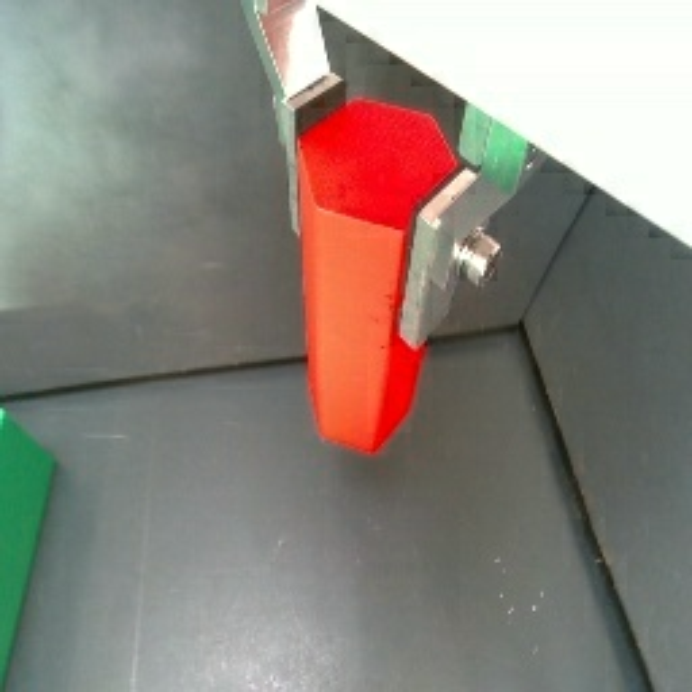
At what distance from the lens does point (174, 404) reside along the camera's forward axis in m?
0.276

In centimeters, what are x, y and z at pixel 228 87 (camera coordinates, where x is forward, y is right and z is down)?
(24.7, -6.4, -11.5)

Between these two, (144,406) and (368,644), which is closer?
(368,644)

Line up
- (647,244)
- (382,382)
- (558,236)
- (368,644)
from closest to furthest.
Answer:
(382,382)
(368,644)
(647,244)
(558,236)

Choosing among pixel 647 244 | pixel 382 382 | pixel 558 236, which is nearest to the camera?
pixel 382 382

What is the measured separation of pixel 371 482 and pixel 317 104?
171 millimetres

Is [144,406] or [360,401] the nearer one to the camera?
[360,401]

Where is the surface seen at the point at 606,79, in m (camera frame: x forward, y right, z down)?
(0.064, 0.041, -0.031)

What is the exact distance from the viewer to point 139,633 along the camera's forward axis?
21.8cm

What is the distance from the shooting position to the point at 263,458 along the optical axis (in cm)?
26.0

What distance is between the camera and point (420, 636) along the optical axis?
8.56 inches

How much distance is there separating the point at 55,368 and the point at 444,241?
267 mm

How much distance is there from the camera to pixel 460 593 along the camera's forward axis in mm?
226

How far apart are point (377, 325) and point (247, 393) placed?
166 millimetres

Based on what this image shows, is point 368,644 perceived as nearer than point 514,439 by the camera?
Yes

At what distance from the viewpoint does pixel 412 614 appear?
8.73 inches

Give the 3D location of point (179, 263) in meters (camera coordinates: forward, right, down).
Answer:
(0.264, -0.099, -0.040)

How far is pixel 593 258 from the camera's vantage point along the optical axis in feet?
0.872

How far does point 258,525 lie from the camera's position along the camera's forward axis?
0.242 meters

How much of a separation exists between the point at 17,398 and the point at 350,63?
26.5 cm

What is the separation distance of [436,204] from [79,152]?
234mm

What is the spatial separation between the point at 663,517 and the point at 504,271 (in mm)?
135

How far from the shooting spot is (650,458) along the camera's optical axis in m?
0.219
